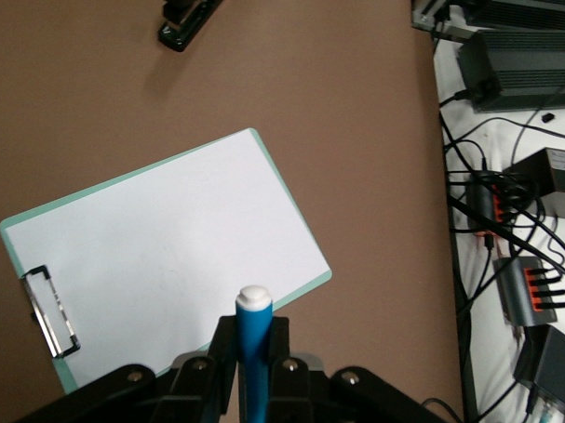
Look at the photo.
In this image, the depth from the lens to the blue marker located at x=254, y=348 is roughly 14.8 cm.
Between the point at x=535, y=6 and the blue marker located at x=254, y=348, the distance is 76.8 cm.
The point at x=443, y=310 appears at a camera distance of 47.6 cm.
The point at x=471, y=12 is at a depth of 63.0 cm.
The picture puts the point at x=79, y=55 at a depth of 44.8 cm.
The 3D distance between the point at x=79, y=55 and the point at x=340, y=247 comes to 41.1 cm.
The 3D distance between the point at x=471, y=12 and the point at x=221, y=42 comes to 45.1 cm.
